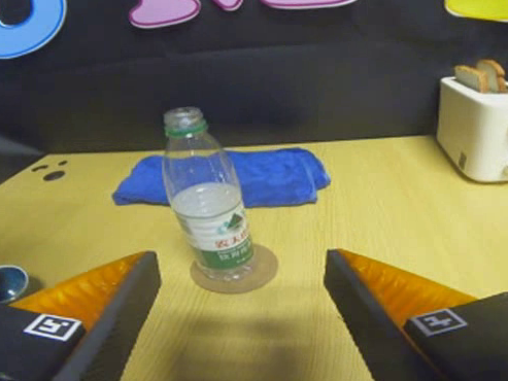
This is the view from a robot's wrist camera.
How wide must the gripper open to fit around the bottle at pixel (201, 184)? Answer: About 0.062 metres across.
